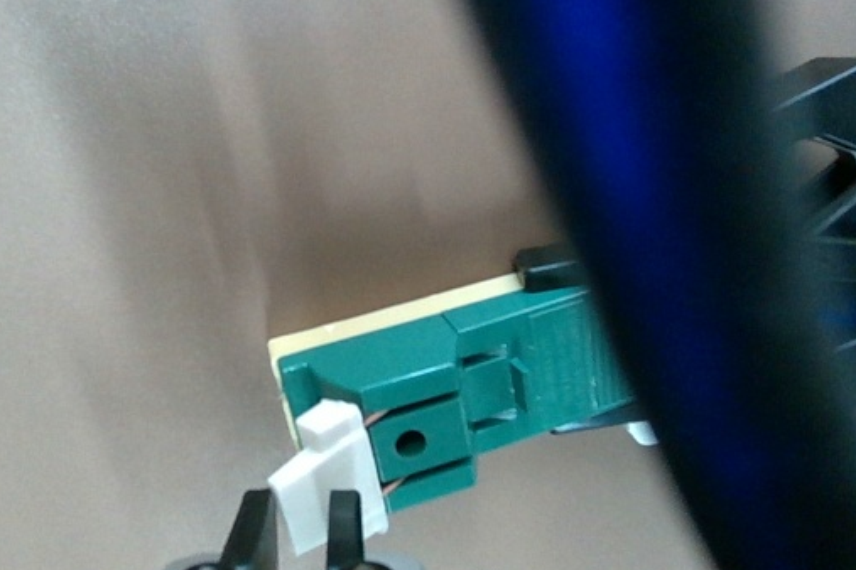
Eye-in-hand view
my fingertips and the small white block at (336, 456): how far apart in inches? No need to be exact. Tell me briefly. approx 1 inch
